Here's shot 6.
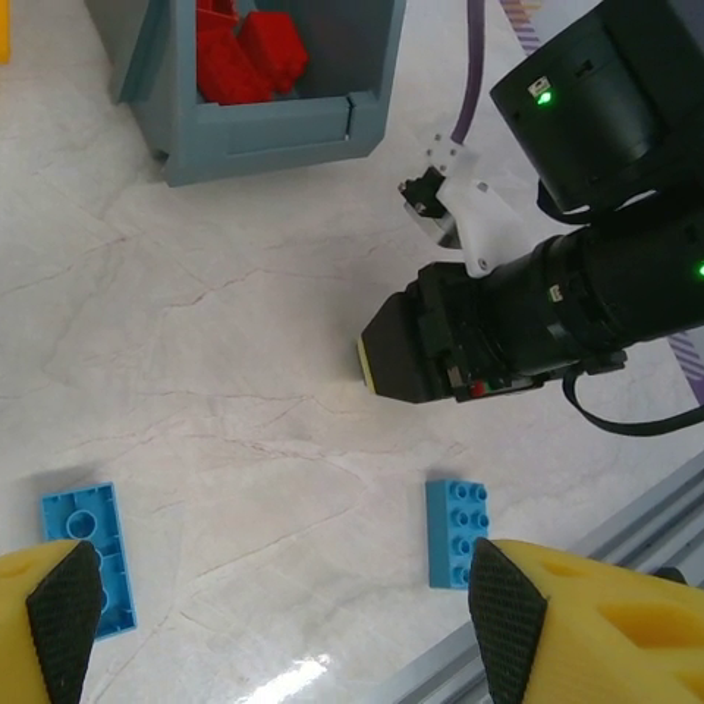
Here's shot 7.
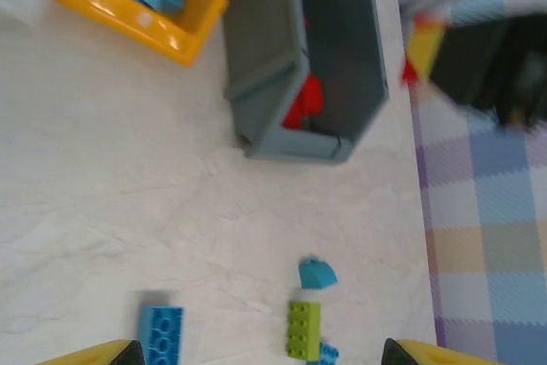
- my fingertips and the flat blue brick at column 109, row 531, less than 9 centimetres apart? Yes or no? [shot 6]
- No.
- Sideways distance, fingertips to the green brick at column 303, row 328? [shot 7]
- 4.9 centimetres to the right.
